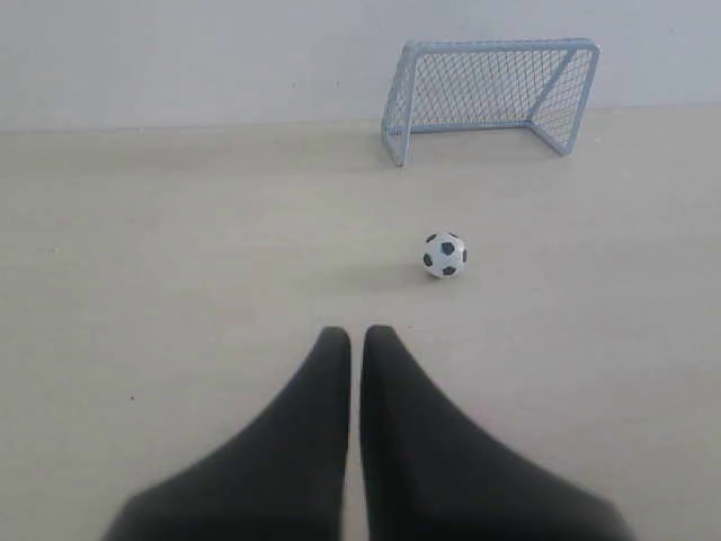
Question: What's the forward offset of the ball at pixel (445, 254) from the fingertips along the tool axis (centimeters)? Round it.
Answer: 28 centimeters.

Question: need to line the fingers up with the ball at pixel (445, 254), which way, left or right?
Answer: Right.

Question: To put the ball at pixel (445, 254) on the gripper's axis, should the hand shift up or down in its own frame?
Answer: Down.

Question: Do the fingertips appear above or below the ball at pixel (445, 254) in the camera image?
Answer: Below.

